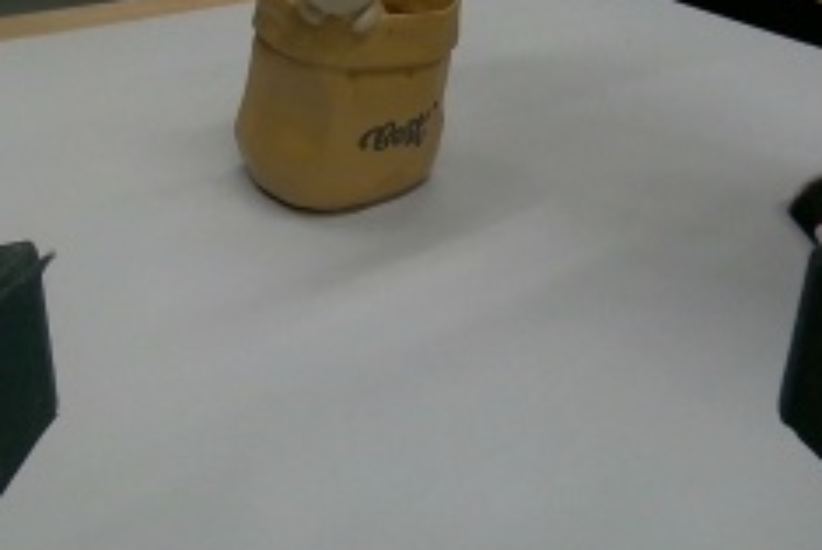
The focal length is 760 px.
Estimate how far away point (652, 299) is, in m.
0.272
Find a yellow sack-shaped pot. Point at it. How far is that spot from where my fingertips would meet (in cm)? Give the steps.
Where the fingertips would meet: at (408, 286), depth ~ 11.4 cm
Yellow sack-shaped pot: at (348, 92), depth ~ 27.0 cm
Ahead = object depth - fingertip depth = 27.0 - 11.4 = 15.6 cm
Right of the fingertips ~ -0.8 cm
Down from the fingertips ~ -5.8 cm
Total distance = sqrt(ahead**2 + right**2 + down**2) = sqrt(15.6**2 + (-0.8)**2 + (-5.8)**2) = 16.7 cm
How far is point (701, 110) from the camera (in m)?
0.420
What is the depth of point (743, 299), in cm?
27.6
